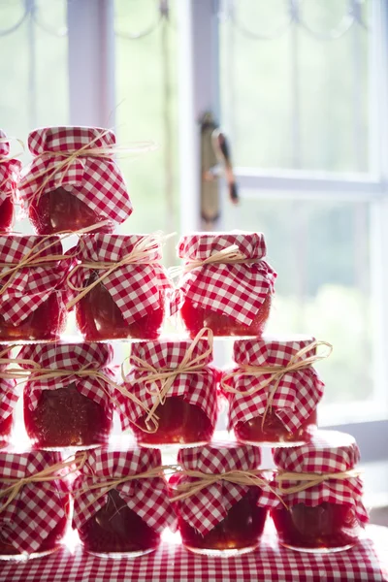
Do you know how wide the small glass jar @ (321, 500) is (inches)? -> 2.7in
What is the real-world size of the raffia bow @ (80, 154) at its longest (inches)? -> 4.1in
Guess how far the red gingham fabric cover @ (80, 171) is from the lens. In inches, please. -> 36.7in
